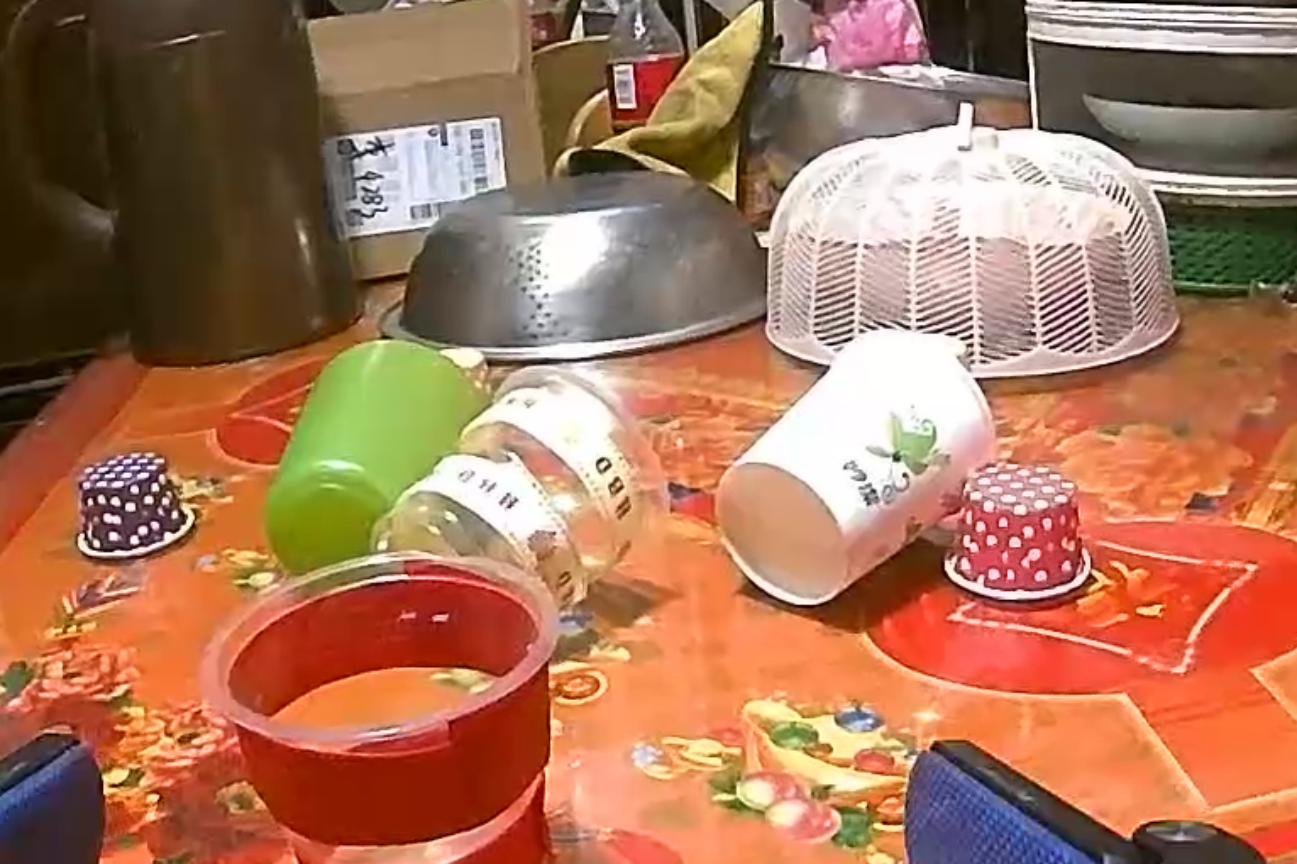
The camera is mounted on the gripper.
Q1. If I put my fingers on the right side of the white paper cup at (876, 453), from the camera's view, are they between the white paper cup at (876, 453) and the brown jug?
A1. no

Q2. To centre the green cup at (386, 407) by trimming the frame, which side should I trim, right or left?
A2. right

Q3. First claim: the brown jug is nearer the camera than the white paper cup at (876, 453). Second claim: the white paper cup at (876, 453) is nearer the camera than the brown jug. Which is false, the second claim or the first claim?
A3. the first claim

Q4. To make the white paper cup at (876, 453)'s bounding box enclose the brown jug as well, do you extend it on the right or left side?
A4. left

